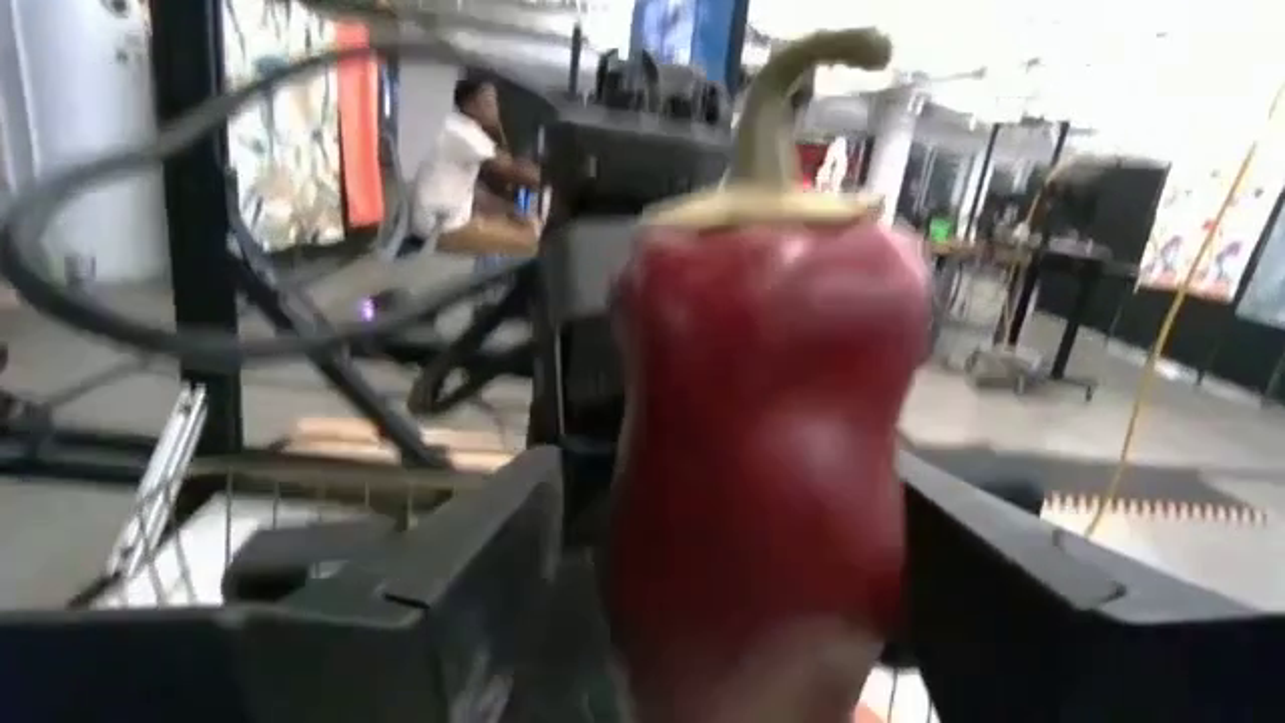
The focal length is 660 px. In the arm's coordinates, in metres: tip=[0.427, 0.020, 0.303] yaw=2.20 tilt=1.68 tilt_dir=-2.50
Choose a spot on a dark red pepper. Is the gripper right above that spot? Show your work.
Dark red pepper: at (763, 402)
Where the gripper would land: (713, 479)
Gap right in the image ≈ 0.000 m
Gap up in the image ≈ -0.027 m (measured parallel to the ground, though from here the point appears above the landing spot)
Image right, in the arm's axes = (cos(yaw), sin(yaw)) = (cos(2.20), sin(2.20)) = (-0.589, 0.808)
Image up, in the arm's axes = (-sin(yaw), cos(yaw)) = (-0.808, -0.589)
Move = gap right * image right + gap up * image up = 0.000 * (-0.589, 0.808) + (-0.027) * (-0.808, -0.589) = (0.022, 0.016) m
Target = tip + move = (0.427, 0.020) + (0.022, 0.016) = (0.449, 0.036) m
Distance to move = sqrt(0.022^2 + 0.016^2) = 0.027 m
Lined up (within 0.02 m)? 0.027 >= 0.02, so no
